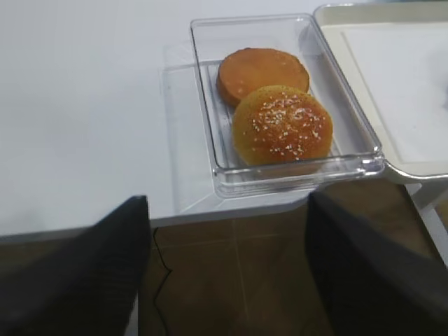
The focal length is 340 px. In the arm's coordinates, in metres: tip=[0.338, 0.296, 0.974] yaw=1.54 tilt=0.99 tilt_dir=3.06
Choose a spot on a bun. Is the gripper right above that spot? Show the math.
Bun: at (249, 69)
Going straight down, the gripper lands at: (208, 312)
Gap right in the image ≈ 0.038 m
Gap up in the image ≈ 0.228 m
Image right, in the arm's axes = (cos(yaw), sin(yaw)) = (cos(1.54), sin(1.54)) = (0.031, 1.000)
Image up, in the arm's axes = (-sin(yaw), cos(yaw)) = (-1.000, 0.031)
Move = gap right × image right + gap up × image up = 0.038 × (0.031, 1.000) + 0.228 × (-1.000, 0.031) = (-0.227, 0.045) m
Target = tip + move = (0.338, 0.296) + (-0.227, 0.045) = (0.111, 0.341) m
Length of the move = √((-0.227)² + 0.045²) = 0.231 m
Lined up (within 0.02 m)? 0.231 ≥ 0.02, so no
